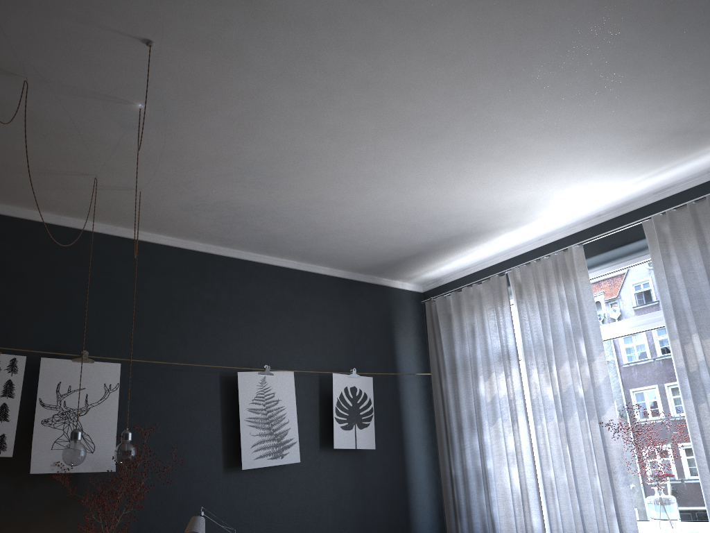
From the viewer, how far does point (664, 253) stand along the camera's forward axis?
3.84m

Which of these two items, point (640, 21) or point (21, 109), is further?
point (21, 109)

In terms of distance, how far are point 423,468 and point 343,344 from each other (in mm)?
1268

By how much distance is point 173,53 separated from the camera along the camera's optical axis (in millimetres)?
2559

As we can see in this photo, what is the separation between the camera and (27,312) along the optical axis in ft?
12.1

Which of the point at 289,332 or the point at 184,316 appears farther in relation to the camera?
the point at 289,332

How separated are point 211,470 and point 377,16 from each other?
304 cm

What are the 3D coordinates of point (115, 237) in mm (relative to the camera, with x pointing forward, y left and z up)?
(4150, 1617, 261)

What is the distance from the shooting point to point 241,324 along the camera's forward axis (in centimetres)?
455

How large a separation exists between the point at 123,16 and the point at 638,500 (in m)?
4.18

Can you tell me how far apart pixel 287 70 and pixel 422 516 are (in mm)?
3825

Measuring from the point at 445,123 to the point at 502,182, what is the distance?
0.85 metres

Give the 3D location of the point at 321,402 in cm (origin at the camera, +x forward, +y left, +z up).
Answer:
(478, 26, -98)

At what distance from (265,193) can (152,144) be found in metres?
0.81

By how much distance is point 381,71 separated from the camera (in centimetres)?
275

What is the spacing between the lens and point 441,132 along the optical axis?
3.27m

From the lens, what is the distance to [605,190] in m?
4.07

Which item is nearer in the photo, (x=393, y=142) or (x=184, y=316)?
(x=393, y=142)

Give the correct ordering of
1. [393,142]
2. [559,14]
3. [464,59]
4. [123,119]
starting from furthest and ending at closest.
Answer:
[393,142]
[123,119]
[464,59]
[559,14]

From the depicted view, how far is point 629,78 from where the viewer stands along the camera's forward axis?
2.92 meters

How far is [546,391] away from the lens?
438cm

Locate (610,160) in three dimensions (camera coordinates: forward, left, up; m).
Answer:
(3.68, -1.53, 0.69)

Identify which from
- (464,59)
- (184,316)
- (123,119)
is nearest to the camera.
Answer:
(464,59)
